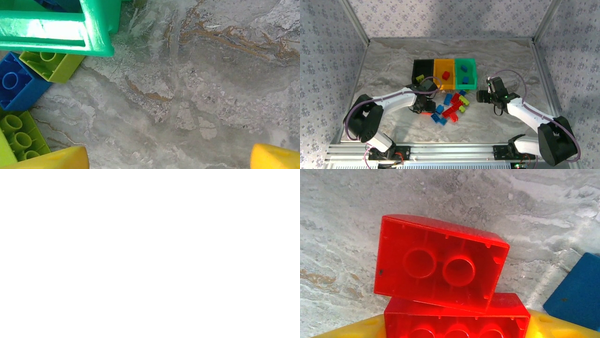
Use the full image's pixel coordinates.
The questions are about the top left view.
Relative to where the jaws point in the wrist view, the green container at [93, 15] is 5 cm up.
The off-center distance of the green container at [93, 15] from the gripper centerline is 4 cm left.
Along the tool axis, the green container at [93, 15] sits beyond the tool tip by 5 cm.
